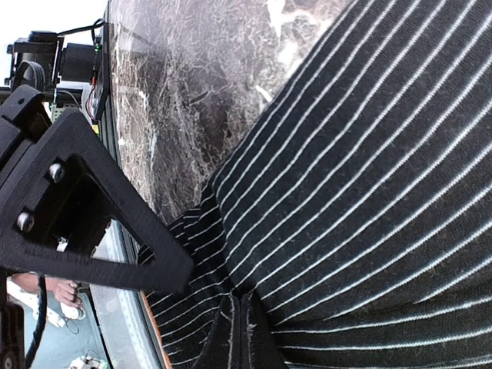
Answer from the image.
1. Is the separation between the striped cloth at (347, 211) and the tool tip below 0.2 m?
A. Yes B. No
A
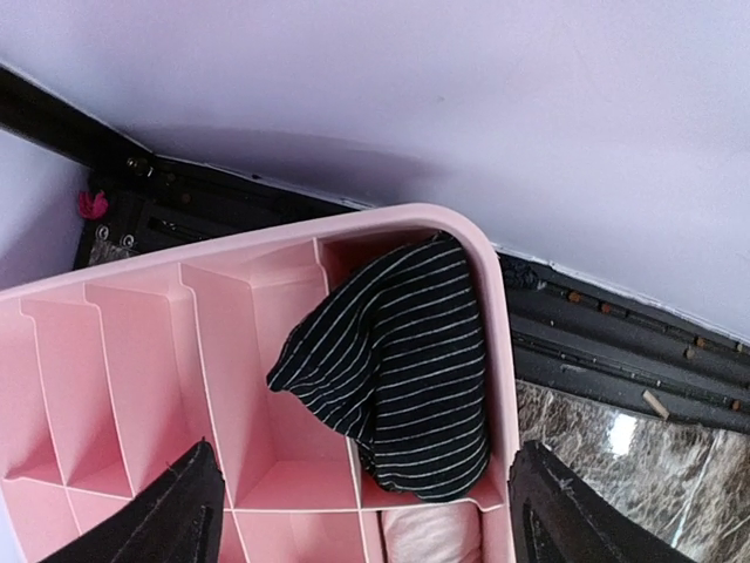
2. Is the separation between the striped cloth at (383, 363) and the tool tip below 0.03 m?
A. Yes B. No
B
